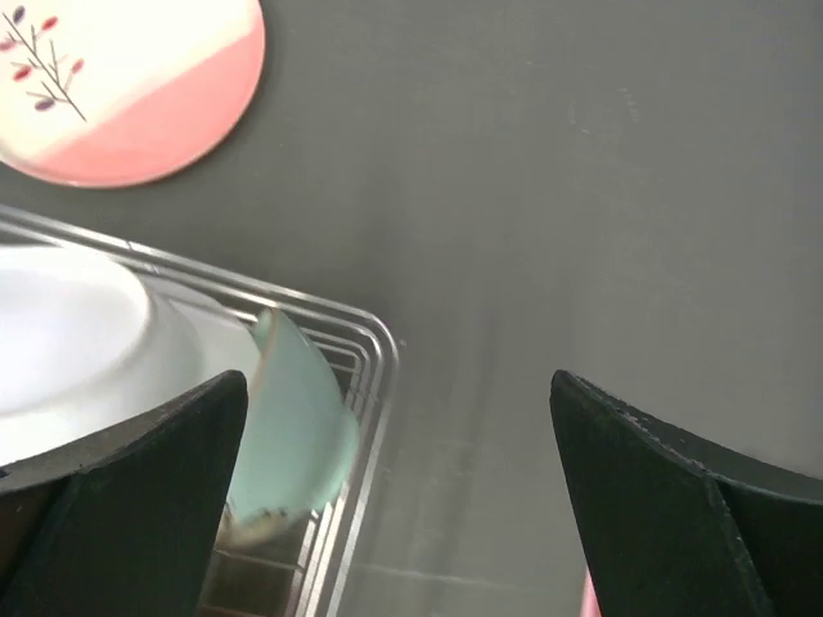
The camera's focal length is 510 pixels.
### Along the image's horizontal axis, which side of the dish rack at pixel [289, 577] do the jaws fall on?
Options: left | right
right

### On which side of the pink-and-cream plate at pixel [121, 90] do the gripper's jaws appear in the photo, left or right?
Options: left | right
right

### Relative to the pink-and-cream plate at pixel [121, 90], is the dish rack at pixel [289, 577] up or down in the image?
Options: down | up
down

